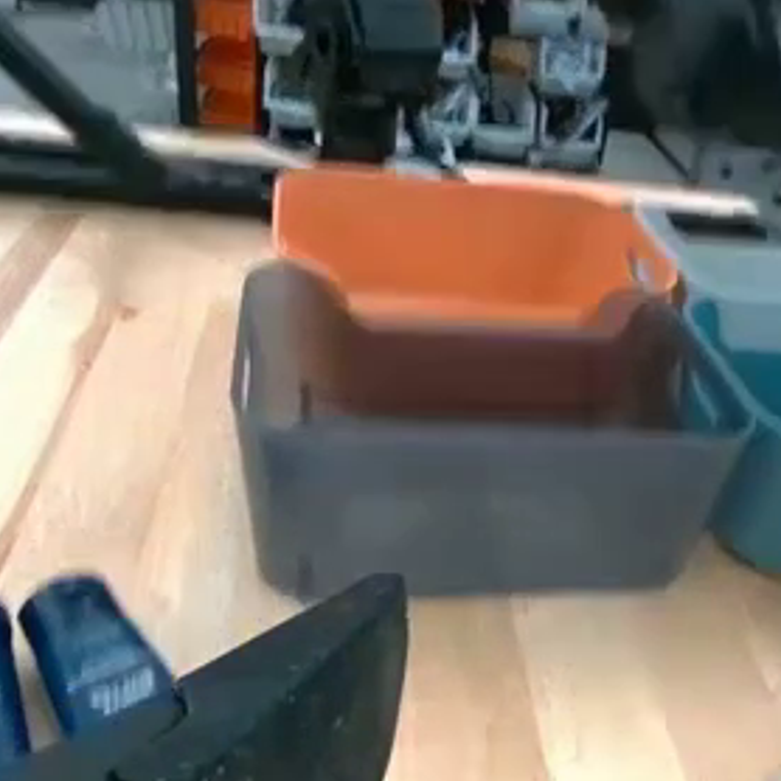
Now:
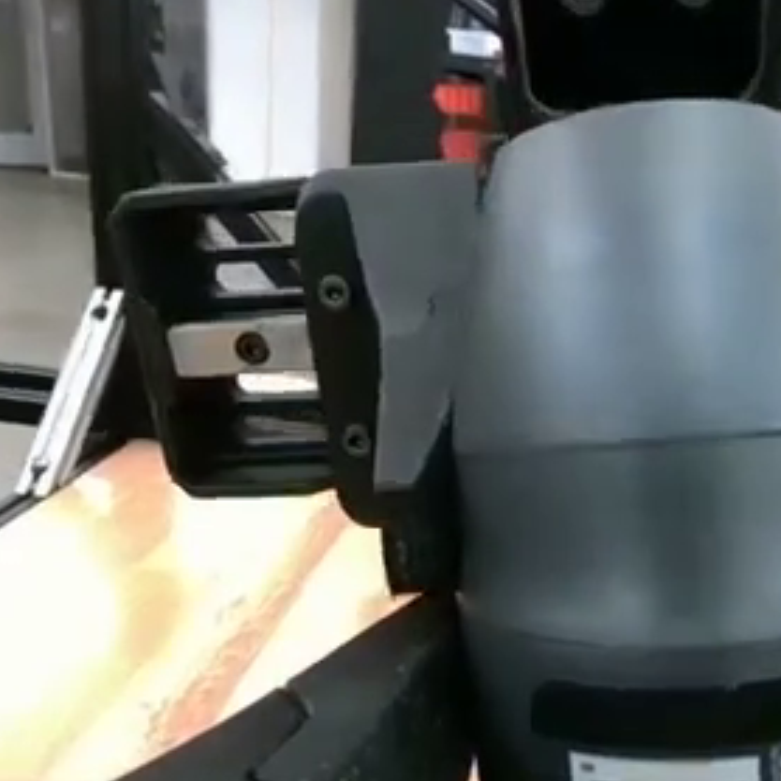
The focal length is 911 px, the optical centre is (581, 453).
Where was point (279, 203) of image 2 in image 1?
moved
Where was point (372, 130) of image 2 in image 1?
out of view
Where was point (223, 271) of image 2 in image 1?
out of view
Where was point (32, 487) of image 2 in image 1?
out of view
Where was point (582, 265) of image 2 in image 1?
out of view
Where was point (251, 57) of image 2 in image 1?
out of view
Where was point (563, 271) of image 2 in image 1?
out of view
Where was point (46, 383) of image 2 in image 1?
out of view
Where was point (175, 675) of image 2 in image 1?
out of view
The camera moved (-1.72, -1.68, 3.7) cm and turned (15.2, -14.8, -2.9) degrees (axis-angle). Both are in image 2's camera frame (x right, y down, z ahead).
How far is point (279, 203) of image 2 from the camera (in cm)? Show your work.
Match in image 1: it moved, so can't triangulate
Depth ≈ 15.0 cm
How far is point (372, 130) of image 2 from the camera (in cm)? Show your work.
Match in image 1: out of view, so can't triangulate
Depth ≈ 390.2 cm
